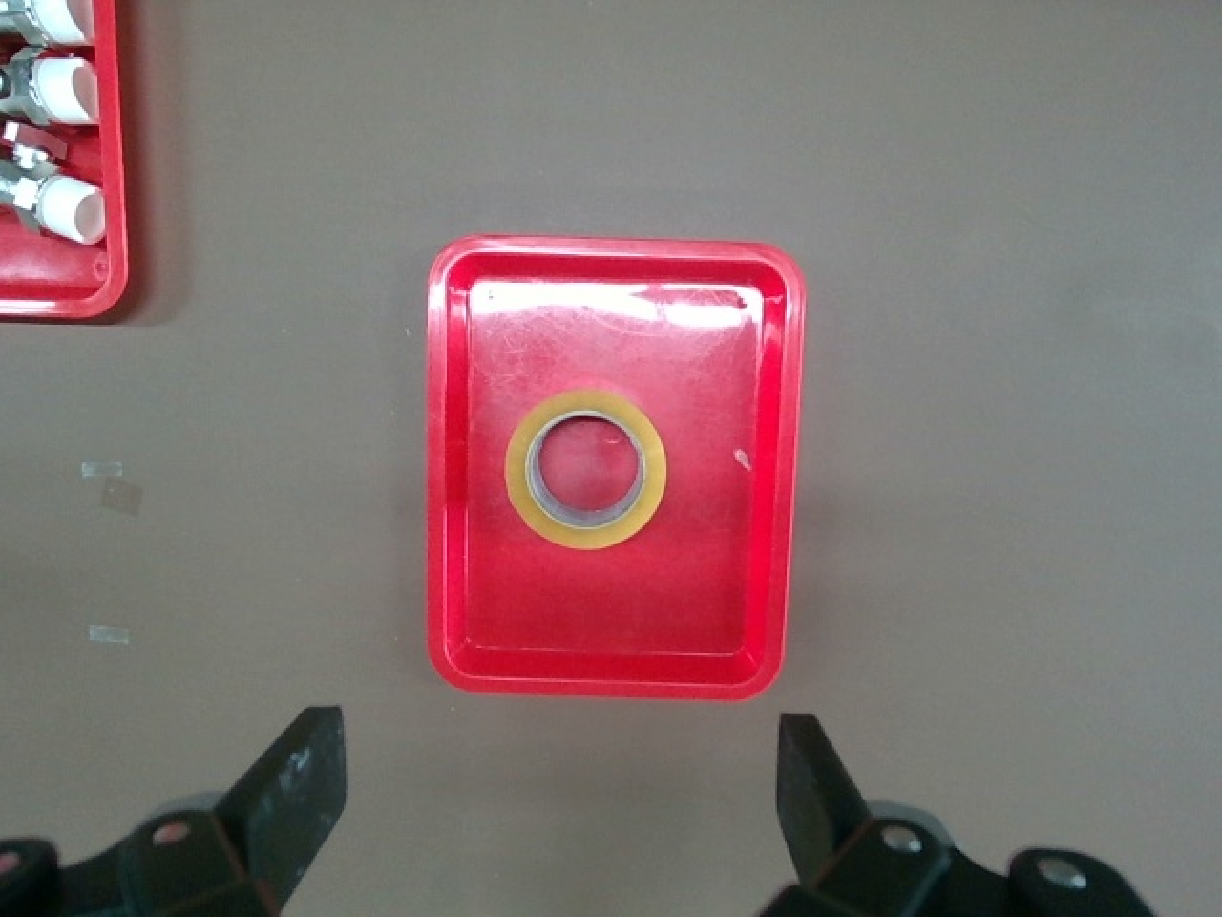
how wide the tape seen at x=587, y=535 is?

A gripper closing on the tape seen at x=587, y=535 needs an opening of about 0.110 m.

Does a 0.41 m opening suffice to grasp the tray seen at x=707, y=575 across its width?

yes

Distance between the tray seen at x=707, y=575 and the tape seen at x=587, y=535 please

The tray seen at x=707, y=575 and the tape seen at x=587, y=535 sit about 0.113 m from each other.

